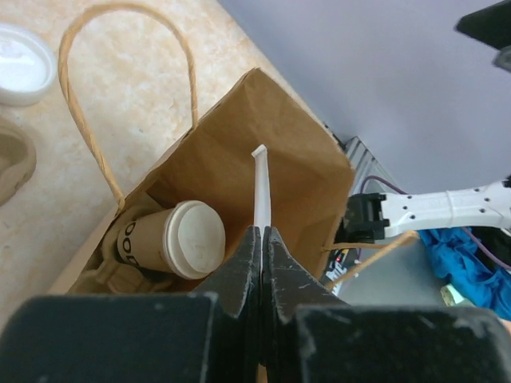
> Which is the far one, the cup at (171, 242) or the lid at (9, 59)?
lid
> Measured side to side, is the cup at (171, 242) larger than 190 mm? Write 1 for yes and 0 for no.
0
> What depth would a depth sensor at the camera report for the brown paper bag? Give it in millimeters. Number only.
399
> Let me check the distance from the brown paper bag at (204, 169) to the cup at (171, 242). Give it in millimeters. Number only.
93
